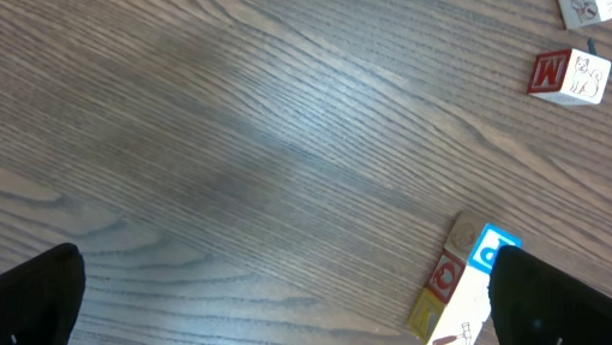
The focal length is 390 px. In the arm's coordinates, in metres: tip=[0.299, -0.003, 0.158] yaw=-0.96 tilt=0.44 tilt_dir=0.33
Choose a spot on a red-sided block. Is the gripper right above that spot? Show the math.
Red-sided block: at (550, 67)
Where the gripper would land: (245, 172)
Gap right in the image: about 0.206 m
Gap up in the image: about 0.073 m
Image right, in the arm's axes = (cos(yaw), sin(yaw)) = (cos(-0.96), sin(-0.96)) = (0.574, -0.819)
Image up, in the arm's axes = (-sin(yaw), cos(yaw)) = (0.819, 0.574)
Move = gap right * image right + gap up * image up = 0.206 * (0.574, -0.819) + 0.073 * (0.819, 0.574) = (0.178, -0.127) m
New position = tip + move = (0.299, -0.003) + (0.178, -0.127) = (0.477, -0.130) m
Length of the move = sqrt(0.178^2 + (-0.127)^2) = 0.219 m
Lined up (within 0.02 m)? 0.219 >= 0.02, so no
